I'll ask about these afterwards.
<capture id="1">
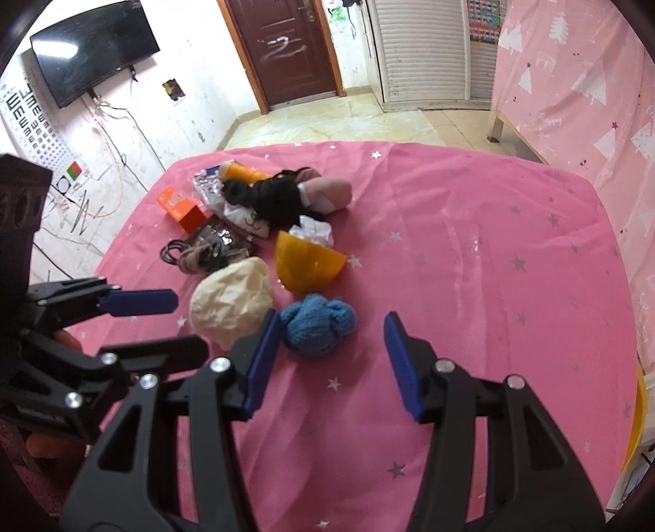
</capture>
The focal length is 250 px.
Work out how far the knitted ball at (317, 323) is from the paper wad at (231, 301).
That's roughly 1.9 inches.
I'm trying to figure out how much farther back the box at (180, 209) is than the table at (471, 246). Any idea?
By about 2.2 inches.
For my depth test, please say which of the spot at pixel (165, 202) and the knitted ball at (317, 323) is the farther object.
The spot at pixel (165, 202).
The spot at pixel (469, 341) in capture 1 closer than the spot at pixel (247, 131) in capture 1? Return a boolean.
true
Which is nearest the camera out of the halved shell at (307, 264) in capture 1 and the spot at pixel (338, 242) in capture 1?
The halved shell at (307, 264) in capture 1.
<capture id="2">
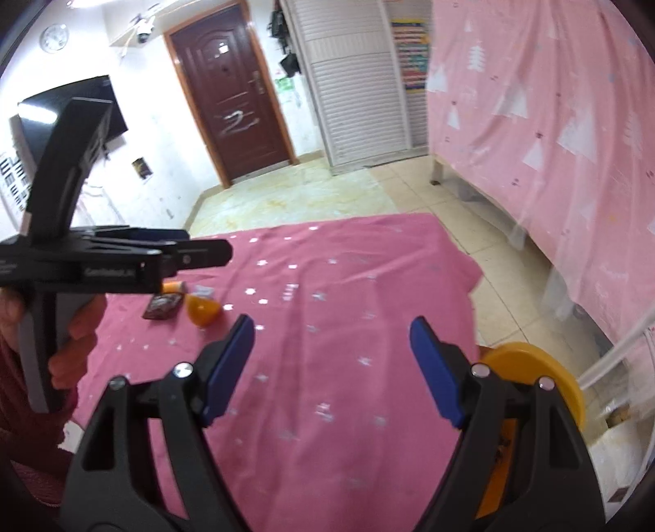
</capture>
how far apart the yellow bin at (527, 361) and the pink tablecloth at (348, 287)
Close to 10.5 inches.
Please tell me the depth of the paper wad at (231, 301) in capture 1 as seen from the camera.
Its depth is about 4.9 inches.
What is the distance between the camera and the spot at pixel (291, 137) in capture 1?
About 73.0 inches.
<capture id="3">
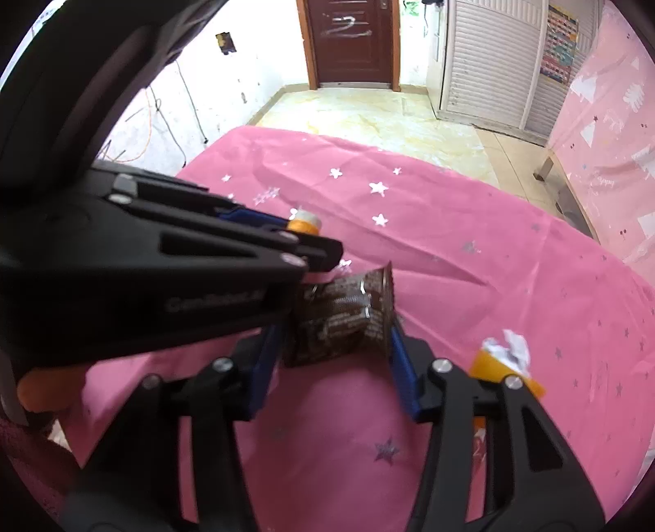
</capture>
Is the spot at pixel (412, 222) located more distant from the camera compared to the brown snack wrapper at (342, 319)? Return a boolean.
true
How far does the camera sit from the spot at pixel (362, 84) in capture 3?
Somewhere near 82.3 inches.
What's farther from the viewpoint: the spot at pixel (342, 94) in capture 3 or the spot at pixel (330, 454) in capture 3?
The spot at pixel (342, 94) in capture 3, it's more distant.
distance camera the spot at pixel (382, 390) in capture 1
I'd estimate 4.5 inches.
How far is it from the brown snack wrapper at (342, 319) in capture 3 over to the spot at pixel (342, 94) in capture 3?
approx 98.1 inches
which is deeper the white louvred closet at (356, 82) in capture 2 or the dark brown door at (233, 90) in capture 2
The more distant is the dark brown door.
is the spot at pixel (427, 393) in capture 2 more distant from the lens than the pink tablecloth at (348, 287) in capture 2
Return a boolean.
false
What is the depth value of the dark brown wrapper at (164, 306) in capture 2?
10.8 inches from the camera.
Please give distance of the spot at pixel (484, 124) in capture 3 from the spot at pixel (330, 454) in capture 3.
Best guess: 88.7 inches.
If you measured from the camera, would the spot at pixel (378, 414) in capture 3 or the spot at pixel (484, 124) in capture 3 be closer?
The nearer one is the spot at pixel (378, 414) in capture 3.
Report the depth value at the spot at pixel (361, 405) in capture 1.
Maybe 4.4 inches.
